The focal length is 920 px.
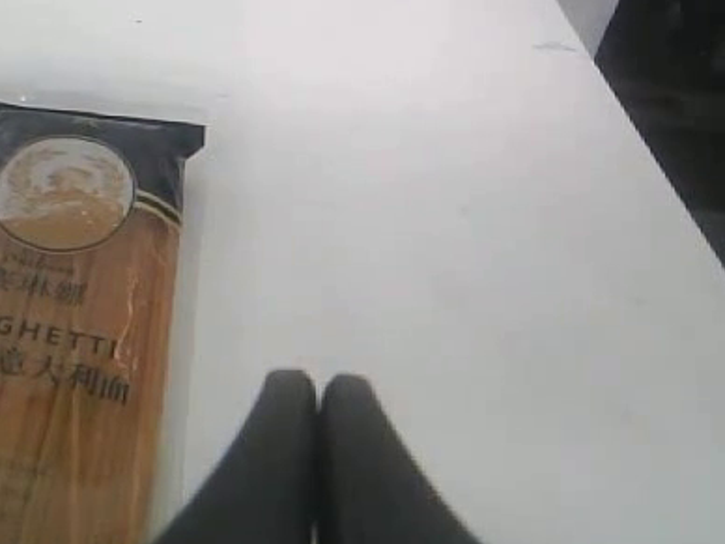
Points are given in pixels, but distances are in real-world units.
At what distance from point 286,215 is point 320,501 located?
321mm

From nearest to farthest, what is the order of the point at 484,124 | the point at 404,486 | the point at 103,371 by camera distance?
the point at 404,486 < the point at 103,371 < the point at 484,124

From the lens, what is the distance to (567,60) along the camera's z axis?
59.1 centimetres

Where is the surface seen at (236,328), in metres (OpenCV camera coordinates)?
(-0.048, 0.021, 0.353)

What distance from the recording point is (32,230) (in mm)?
336

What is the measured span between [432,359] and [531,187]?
143 mm

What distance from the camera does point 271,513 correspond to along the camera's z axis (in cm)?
8.4

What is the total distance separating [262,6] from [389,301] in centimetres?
28.5

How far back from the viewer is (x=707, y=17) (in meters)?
2.057

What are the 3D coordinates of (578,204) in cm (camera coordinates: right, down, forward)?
(10.6, -3.4, 45.9)

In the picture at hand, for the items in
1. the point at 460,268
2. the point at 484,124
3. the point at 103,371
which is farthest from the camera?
the point at 484,124

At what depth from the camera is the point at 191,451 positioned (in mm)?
306

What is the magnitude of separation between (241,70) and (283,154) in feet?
0.283

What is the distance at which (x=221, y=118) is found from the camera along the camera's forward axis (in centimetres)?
46.9

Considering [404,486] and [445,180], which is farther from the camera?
[445,180]

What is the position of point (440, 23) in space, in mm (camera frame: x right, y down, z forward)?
(52, -165, 605)

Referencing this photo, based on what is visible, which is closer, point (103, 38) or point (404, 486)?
point (404, 486)

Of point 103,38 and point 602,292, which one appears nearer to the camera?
point 602,292

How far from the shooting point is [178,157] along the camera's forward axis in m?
0.398

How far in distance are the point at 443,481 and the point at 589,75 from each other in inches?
13.67

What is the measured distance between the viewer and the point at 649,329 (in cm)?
39.2

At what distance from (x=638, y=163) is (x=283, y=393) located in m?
0.424

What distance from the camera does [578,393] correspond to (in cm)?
35.6
